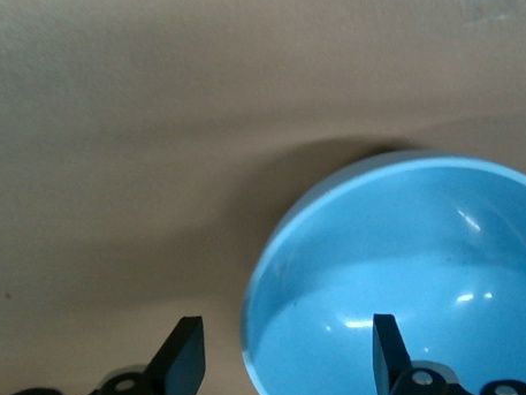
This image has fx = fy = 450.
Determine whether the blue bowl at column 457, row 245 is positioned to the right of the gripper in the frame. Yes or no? yes
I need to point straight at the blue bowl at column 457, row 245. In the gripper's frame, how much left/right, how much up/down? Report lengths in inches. right by 2.9in; up by 0.9in
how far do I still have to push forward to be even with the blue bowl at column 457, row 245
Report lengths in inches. 1.6in
